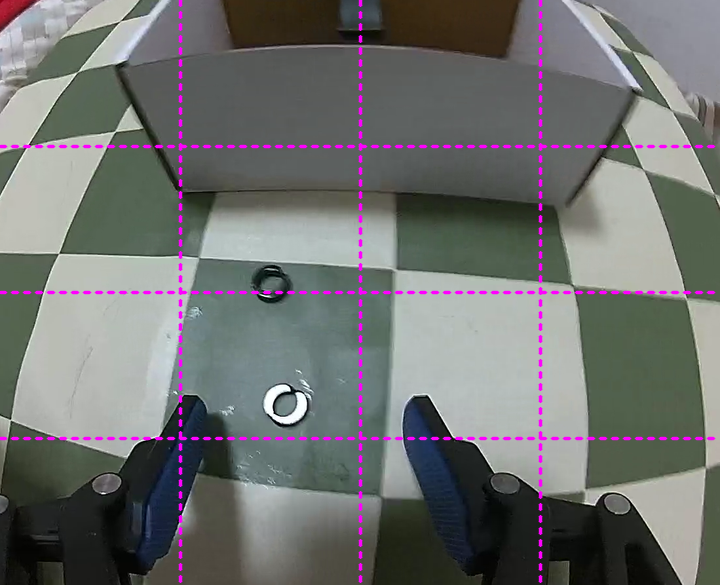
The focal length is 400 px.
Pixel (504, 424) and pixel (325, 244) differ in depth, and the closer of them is pixel (504, 424).
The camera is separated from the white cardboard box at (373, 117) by 0.129m.
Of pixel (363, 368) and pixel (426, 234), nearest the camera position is pixel (363, 368).
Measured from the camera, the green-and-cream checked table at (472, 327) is 0.141m away.
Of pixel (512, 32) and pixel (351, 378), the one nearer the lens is pixel (351, 378).
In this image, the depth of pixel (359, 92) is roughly 0.119m.
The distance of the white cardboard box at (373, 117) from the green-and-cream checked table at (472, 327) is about 0.080m.
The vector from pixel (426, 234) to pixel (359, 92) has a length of 0.061m.
